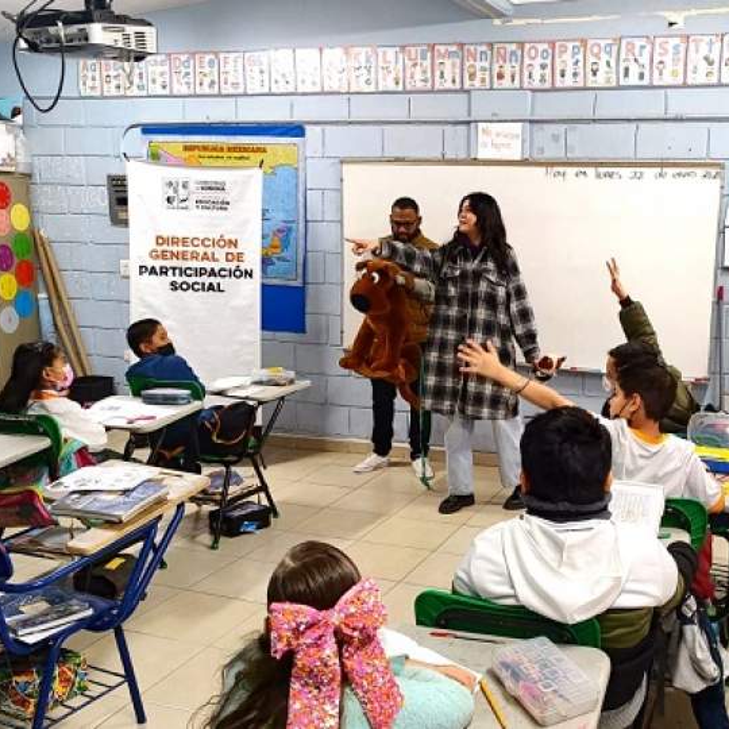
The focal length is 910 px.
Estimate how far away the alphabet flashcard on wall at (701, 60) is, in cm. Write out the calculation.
Edges: (703, 34), (703, 85)
True span ≈ 26.8 cm
Span in the image = 85 - 34 = 51 px
Distance from the camera = focal length · true span / span in the image = 910 · 26.8 / 51 = 478.2 cm
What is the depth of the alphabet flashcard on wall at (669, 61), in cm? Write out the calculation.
Edges: (669, 36), (669, 86)
True span ≈ 26.6 cm
Span in the image = 86 - 36 = 50 px
Distance from the camera = focal length · true span / span in the image = 910 · 26.6 / 50 = 484.1 cm
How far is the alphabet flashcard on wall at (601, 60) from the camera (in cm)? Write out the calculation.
Edges: (601, 39), (600, 87)
True span ≈ 26.3 cm
Span in the image = √((601 - 600)² + (87 - 39)²) = 48 px
Distance from the camera = focal length · true span / span in the image = 910 · 26.3 / 48 = 498.6 cm
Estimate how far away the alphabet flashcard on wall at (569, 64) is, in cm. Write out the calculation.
Edges: (569, 41), (569, 88)
True span ≈ 25.9 cm
Span in the image = 88 - 41 = 47 px
Distance from the camera = focal length · true span / span in the image = 910 · 25.9 / 47 = 501.5 cm
